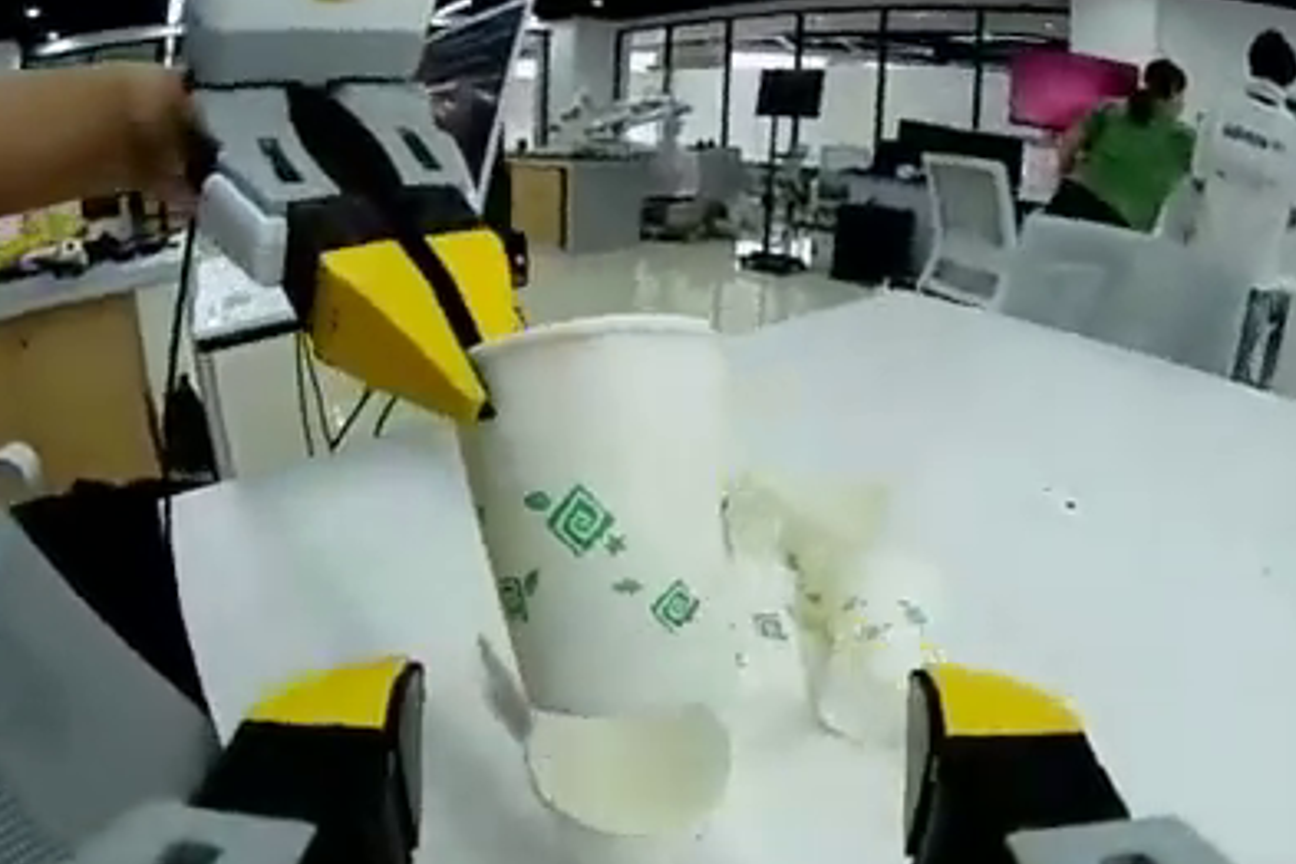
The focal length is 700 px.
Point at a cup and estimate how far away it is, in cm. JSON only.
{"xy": [595, 469], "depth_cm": 14.2}
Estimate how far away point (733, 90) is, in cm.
538.8
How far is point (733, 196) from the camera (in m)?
5.33
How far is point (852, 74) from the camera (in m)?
5.13
